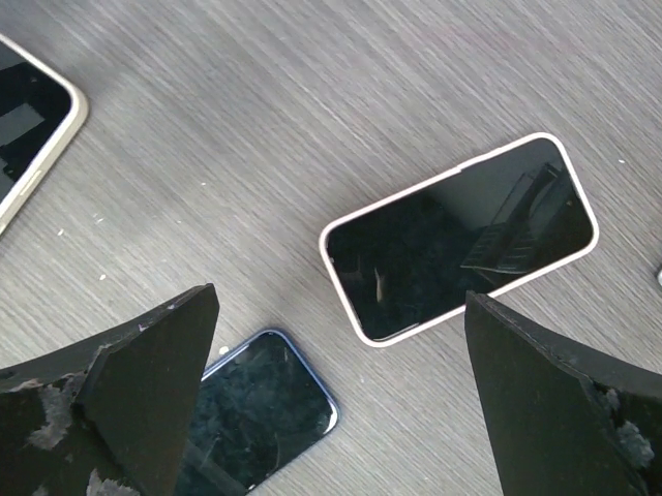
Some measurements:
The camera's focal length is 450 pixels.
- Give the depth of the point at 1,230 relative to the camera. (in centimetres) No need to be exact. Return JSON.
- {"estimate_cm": 26}
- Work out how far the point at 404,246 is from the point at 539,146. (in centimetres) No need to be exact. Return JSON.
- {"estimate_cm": 10}
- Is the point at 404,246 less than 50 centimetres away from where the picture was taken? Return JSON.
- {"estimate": true}
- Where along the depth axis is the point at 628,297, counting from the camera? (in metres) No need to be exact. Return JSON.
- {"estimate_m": 0.26}
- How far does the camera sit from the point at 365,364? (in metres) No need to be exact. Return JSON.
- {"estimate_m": 0.26}
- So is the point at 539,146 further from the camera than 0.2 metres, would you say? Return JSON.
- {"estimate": true}
